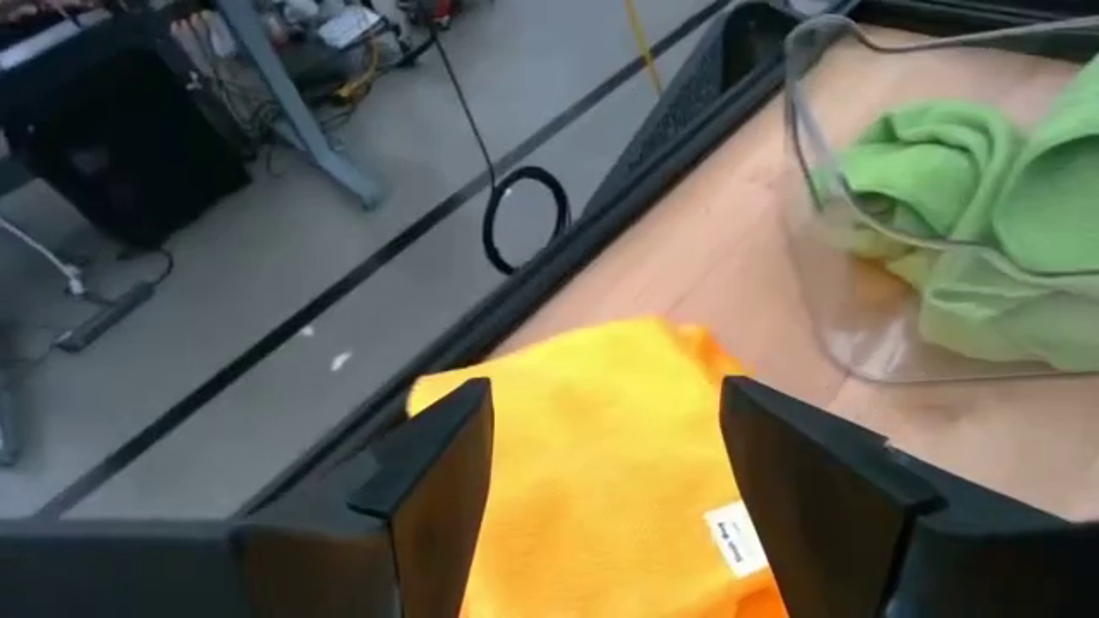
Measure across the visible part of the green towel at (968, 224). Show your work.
Real size ≈ 12.7 cm
Opposite edges: (968, 103), (968, 356)
Size in the image = 356 - 103 = 253 px
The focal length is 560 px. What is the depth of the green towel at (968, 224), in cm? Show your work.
Distance from the camera = focal length · real size / size in the image = 560 · 12.7 / 253 = 28.1 cm
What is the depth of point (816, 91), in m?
0.431
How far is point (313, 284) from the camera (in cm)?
166.2
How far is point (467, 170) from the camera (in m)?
1.909
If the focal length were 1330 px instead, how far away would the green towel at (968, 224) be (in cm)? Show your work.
Distance from the camera = focal length · real size / size in the image = 1330 · 12.7 / 253 = 66.8 cm
